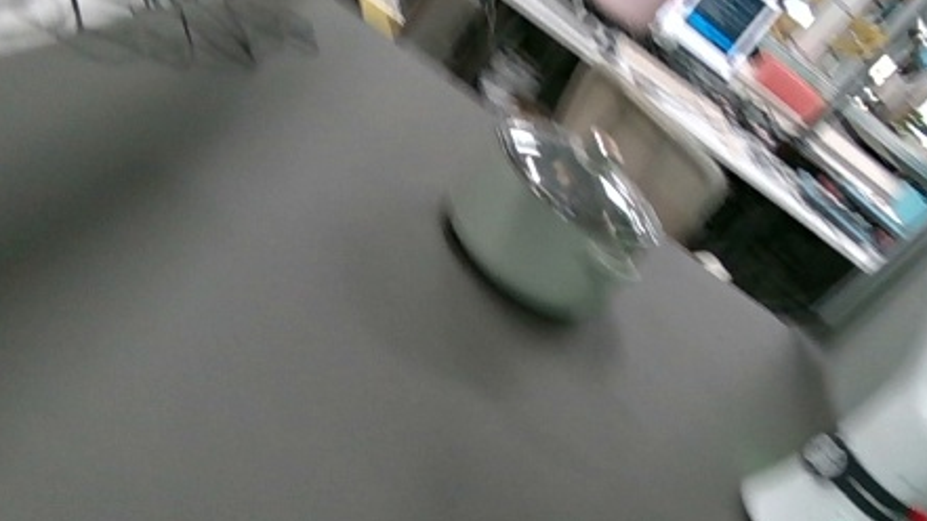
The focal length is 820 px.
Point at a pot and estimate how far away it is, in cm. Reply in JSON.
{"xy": [549, 215], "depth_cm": 91.4}
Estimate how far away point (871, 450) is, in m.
0.862
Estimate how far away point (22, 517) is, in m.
0.469
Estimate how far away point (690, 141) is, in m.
1.675
